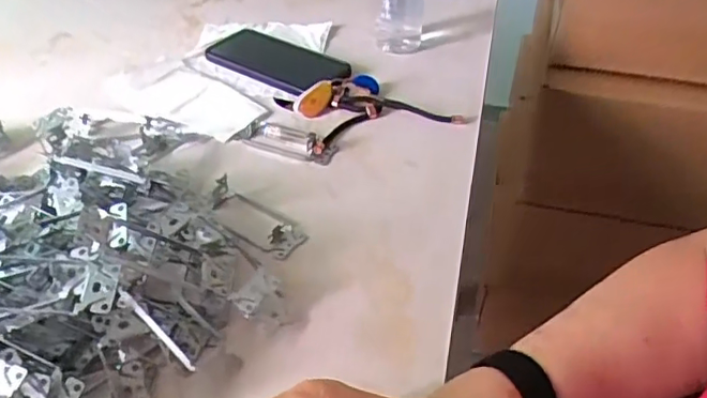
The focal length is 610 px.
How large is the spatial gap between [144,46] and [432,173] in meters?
0.40

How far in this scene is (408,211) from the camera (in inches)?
20.21

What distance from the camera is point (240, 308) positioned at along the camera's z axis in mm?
415

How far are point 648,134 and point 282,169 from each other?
549 mm

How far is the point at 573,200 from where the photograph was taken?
3.018ft

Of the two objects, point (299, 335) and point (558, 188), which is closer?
point (299, 335)

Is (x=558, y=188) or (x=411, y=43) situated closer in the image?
(x=411, y=43)

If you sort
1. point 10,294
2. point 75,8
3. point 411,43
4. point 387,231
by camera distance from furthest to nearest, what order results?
point 75,8 > point 411,43 > point 387,231 > point 10,294

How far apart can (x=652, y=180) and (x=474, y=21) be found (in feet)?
1.24

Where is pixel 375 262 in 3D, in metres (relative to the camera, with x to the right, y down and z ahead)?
(0.017, 0.049, 0.472)

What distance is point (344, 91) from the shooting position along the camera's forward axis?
623mm

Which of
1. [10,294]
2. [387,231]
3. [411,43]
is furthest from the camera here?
[411,43]

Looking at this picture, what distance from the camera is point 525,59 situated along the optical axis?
109.5cm

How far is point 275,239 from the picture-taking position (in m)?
0.48

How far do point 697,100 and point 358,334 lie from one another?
0.60 metres

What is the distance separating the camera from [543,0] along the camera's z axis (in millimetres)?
1038

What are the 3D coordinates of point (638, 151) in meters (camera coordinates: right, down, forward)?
(0.401, -0.067, 0.857)

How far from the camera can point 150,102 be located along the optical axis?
64.9cm

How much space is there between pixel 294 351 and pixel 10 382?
0.545 ft

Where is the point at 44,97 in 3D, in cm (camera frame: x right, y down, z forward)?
(-34.8, -11.4, 68.8)

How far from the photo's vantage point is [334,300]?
1.458ft

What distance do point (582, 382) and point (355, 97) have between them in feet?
1.20

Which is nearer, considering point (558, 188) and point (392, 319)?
point (392, 319)
